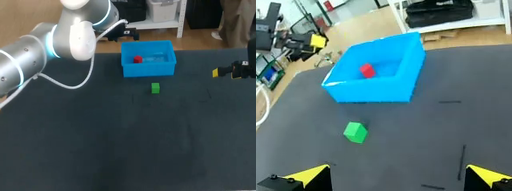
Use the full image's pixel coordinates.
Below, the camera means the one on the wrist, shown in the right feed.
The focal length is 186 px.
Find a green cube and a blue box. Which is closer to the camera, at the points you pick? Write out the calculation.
Green cube: at (356, 130), depth ≈ 35.0 cm
Blue box: at (363, 92), depth ≈ 40.1 cm
Comparison: 35.0 < 40.1
Answer: green cube
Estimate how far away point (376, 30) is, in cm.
254.0
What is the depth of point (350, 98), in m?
0.444
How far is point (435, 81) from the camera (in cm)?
39.5
